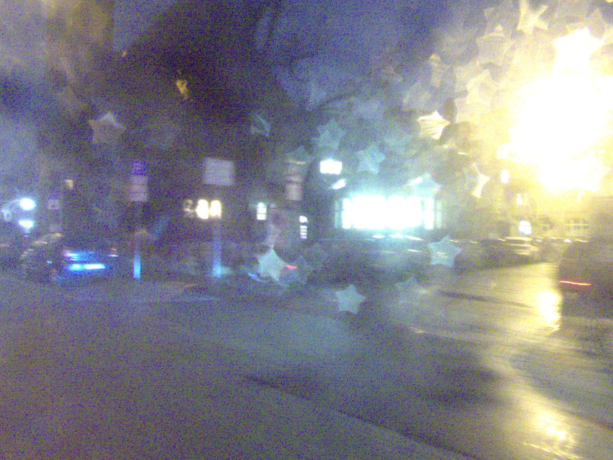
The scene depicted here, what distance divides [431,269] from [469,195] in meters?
33.0

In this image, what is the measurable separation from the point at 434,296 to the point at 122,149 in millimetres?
25778

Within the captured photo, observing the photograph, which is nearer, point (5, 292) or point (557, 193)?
point (5, 292)

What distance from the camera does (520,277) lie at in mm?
15550

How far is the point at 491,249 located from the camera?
2133cm

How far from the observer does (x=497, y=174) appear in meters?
45.9

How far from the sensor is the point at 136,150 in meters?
29.5

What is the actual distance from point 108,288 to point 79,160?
23.0 metres

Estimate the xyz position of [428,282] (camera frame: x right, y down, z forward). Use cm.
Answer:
(408, 170, 1400)

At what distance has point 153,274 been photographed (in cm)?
1416

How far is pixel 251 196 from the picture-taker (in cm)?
1864

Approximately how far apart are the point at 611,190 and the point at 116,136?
1860 inches

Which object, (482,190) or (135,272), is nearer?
(135,272)

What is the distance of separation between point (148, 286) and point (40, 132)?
30.9 meters

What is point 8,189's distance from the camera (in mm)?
46947

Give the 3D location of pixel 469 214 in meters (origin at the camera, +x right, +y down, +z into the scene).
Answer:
(17.36, -1.54, 44.56)

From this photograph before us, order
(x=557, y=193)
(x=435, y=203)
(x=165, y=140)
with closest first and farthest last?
(x=165, y=140) → (x=435, y=203) → (x=557, y=193)

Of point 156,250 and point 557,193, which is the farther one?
point 557,193

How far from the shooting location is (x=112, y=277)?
38.3 feet

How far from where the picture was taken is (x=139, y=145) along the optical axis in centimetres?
2958

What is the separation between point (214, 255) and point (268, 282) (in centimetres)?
199

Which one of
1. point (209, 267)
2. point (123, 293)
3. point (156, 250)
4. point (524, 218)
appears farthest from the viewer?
point (524, 218)

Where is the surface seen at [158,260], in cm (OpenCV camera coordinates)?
(-518, 103, 1453)
